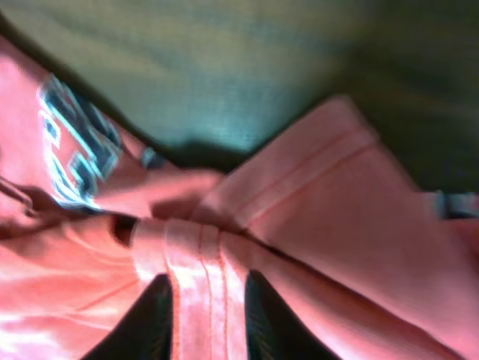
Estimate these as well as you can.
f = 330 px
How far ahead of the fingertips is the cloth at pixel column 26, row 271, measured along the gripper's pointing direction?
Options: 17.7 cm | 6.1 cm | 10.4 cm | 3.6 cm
6.1 cm
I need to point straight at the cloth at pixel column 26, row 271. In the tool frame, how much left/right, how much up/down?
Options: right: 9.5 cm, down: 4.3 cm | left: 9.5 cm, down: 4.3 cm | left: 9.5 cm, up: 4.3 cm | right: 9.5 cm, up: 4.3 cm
left: 9.5 cm, down: 4.3 cm
